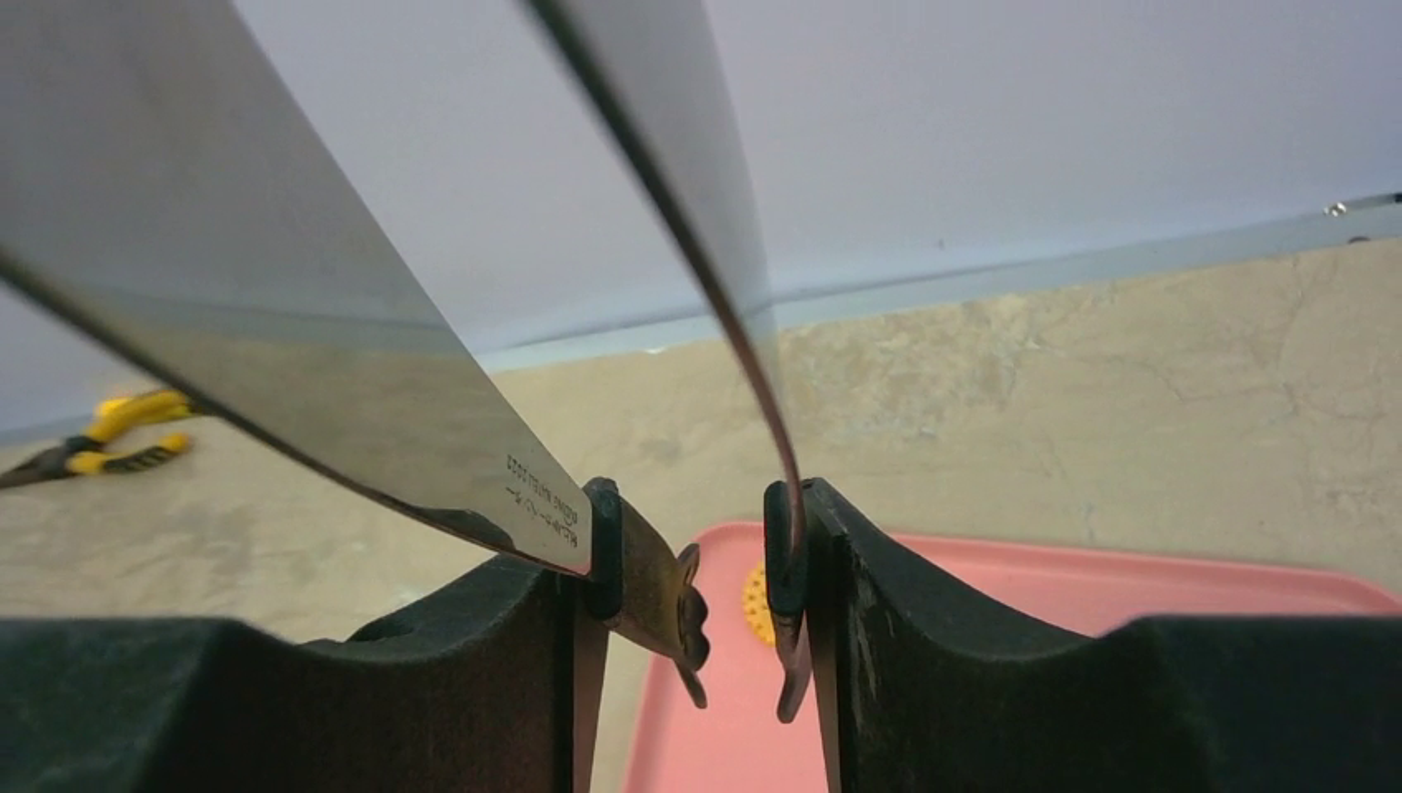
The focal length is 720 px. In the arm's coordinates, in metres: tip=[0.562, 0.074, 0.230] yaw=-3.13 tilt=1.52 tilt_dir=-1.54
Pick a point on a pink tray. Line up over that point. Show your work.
Pink tray: pixel (723, 747)
Going straight down, the gripper lands at: (823, 707)
Gap right in the image ≈ -0.044 m
Gap up in the image ≈ -0.014 m
Image right, in the arm's axes = (cos(yaw), sin(yaw)) = (cos(-3.13), sin(-3.13)) = (-1.000, -0.012)
Image up, in the arm's axes = (-sin(yaw), cos(yaw)) = (0.012, -1.000)
Move = gap right × image right + gap up × image up = -0.044 × (-1.000, -0.012) + (-0.014) × (0.012, -1.000) = (0.044, 0.015) m
Target = tip + move = (0.562, 0.074) + (0.044, 0.015) = (0.606, 0.089) m
Length of the move = √(0.044² + 0.015²) = 0.046 m
Lined up before the move (within 0.02 m)? 0.046 ≥ 0.02, so no
